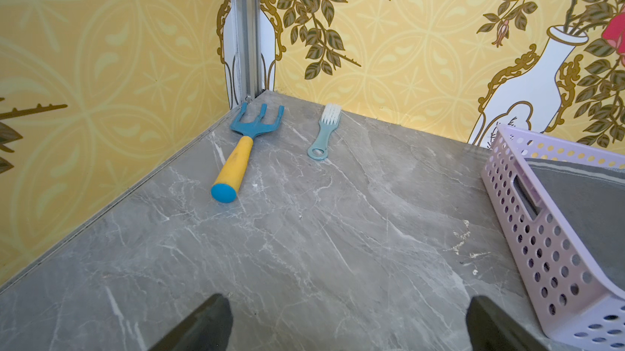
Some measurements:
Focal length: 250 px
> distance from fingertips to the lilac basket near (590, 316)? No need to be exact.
It measures 21 cm.
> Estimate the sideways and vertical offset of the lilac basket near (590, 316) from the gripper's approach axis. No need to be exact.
Move the gripper 18 cm to the right and 9 cm down.
